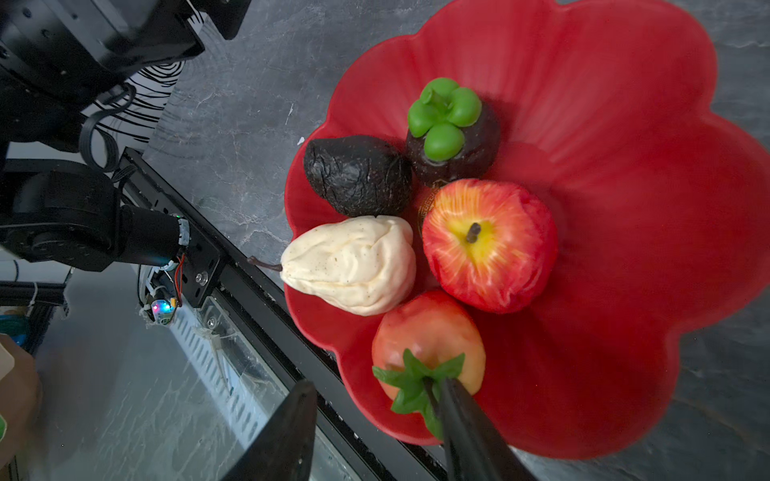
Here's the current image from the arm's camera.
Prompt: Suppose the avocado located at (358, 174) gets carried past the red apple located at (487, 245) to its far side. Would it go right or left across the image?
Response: right

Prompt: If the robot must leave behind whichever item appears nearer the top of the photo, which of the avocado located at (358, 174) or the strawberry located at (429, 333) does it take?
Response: the strawberry

